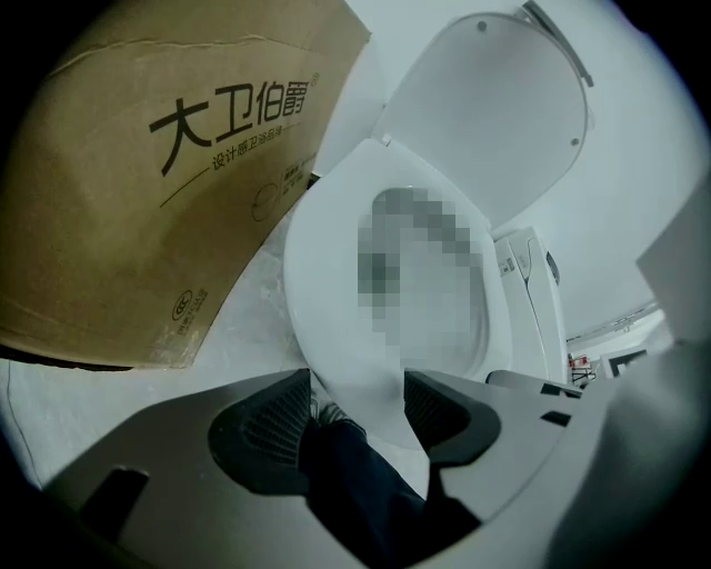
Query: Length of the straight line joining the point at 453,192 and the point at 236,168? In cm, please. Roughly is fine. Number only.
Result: 40
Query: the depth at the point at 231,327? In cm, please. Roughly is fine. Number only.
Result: 38
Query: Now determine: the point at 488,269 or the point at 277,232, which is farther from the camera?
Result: point at 277,232
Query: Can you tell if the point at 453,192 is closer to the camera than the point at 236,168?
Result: No
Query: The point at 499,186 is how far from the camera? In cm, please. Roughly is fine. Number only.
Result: 25
